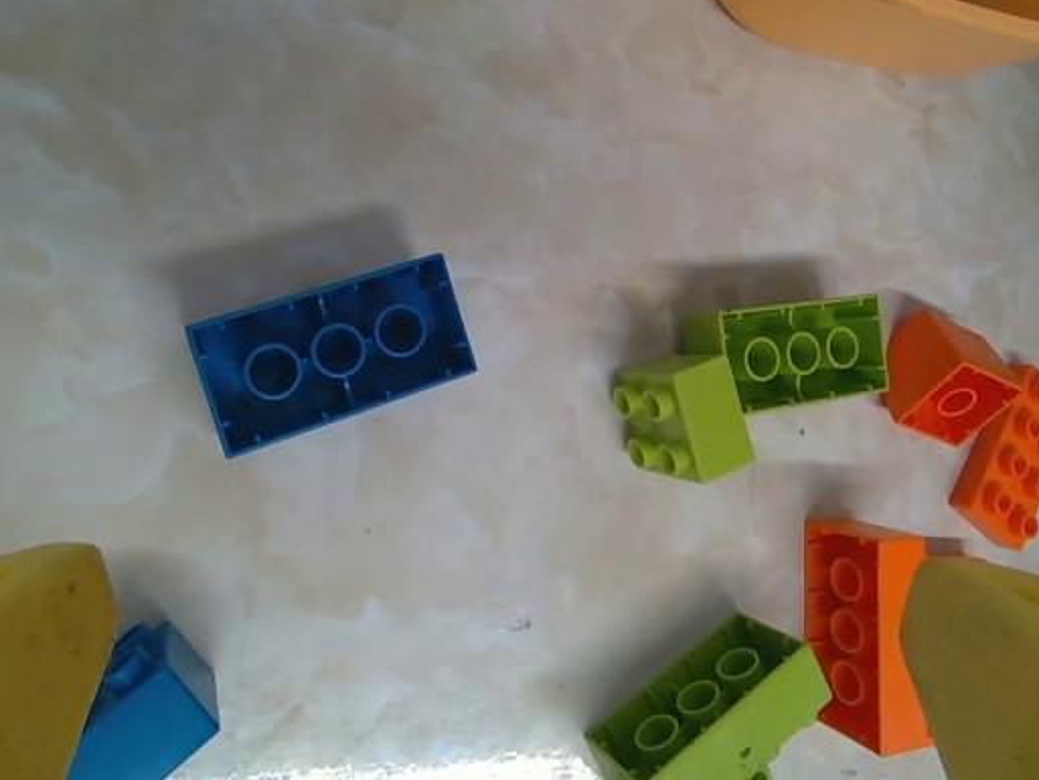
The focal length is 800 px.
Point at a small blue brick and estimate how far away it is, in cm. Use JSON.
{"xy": [288, 365], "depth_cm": 19.0}
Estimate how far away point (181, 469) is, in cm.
19.6
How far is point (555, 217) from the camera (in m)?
0.24
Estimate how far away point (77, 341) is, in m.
0.19
